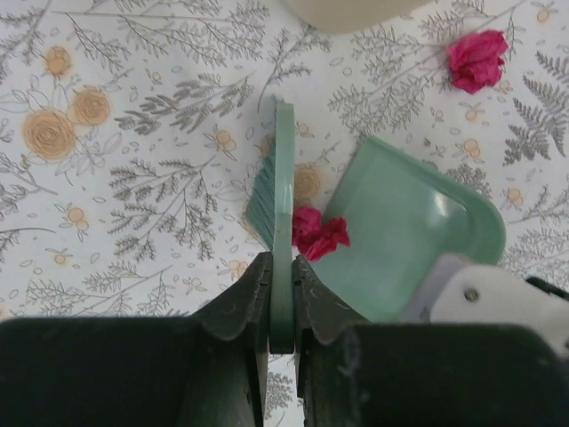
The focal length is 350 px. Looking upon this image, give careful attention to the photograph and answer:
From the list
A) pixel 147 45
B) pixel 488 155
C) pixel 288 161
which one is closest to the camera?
pixel 288 161

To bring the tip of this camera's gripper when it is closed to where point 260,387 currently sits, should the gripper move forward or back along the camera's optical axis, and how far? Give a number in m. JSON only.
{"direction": "back", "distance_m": 0.053}

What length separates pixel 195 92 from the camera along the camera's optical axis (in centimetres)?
26.7

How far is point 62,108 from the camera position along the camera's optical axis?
0.266 meters

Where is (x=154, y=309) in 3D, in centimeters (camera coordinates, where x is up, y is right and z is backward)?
(-8.1, -11.6, -30.4)

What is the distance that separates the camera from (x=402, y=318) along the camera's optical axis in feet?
0.510

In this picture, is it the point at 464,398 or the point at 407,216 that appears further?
the point at 407,216

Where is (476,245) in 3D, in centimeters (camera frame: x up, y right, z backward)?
(-2.2, 14.9, -26.8)

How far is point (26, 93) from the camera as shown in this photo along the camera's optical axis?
0.263 meters

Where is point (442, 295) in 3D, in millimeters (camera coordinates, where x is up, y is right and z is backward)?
(-33, 65, -144)

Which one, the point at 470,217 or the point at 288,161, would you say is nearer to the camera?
the point at 288,161

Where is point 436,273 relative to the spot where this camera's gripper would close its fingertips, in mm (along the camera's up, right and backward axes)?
(-5, 67, 0)

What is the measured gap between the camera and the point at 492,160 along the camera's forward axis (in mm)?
287

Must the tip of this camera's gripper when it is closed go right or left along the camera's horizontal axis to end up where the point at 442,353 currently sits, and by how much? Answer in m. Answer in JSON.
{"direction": "right", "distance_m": 0.017}

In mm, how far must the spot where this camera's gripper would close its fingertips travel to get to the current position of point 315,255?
131

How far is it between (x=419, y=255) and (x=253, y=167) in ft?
0.516

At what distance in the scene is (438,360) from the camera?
0.032 metres

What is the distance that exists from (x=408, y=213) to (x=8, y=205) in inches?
12.95

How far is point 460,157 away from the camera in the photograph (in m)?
0.286

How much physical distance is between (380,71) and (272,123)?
3.66 inches

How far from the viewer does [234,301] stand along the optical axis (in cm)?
9.3

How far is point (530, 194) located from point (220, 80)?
10.85 inches

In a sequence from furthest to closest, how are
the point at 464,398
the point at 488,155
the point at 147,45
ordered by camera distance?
the point at 488,155, the point at 147,45, the point at 464,398

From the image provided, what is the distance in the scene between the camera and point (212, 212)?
0.288m

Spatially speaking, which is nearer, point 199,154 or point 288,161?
point 288,161

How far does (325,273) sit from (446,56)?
199 mm

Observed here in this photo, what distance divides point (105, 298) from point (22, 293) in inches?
2.78
